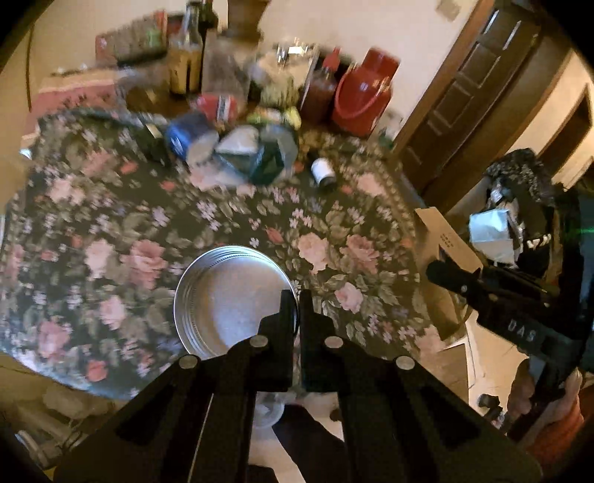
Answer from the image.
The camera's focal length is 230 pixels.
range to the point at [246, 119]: 14 in
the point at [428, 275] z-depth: 6 in
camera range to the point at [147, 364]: 6 in
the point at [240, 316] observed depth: 5 in
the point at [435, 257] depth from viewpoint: 6 in
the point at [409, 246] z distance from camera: 12 in
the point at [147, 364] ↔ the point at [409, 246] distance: 14 in
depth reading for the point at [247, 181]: 12 in
